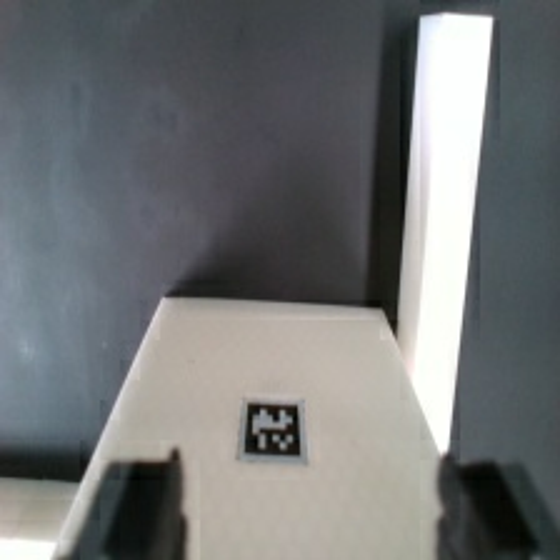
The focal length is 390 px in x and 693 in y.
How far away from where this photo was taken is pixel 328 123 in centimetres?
19.9

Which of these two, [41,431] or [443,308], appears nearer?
[443,308]

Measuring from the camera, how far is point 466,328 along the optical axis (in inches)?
8.66

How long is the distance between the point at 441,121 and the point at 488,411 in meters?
0.11

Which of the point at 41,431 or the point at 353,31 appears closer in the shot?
the point at 353,31

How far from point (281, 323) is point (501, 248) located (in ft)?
0.40

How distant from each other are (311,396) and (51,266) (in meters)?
0.15

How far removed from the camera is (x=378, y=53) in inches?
7.61

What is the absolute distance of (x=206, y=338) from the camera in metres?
0.18

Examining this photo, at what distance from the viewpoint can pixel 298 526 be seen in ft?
0.36

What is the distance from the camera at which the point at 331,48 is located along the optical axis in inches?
7.57

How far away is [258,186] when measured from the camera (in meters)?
0.20

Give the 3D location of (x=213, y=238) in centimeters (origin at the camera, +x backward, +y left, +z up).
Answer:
(-20.8, 3.7, 1.1)

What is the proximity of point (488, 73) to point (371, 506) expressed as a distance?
0.14 meters

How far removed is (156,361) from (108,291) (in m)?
0.06

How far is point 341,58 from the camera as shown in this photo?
0.634 feet

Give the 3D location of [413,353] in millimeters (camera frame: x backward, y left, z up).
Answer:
(-192, -63, -21)

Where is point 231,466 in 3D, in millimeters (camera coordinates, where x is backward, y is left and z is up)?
(-125, 17, -34)

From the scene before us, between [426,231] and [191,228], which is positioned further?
[191,228]

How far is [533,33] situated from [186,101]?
0.17 metres

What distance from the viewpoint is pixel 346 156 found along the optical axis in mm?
202
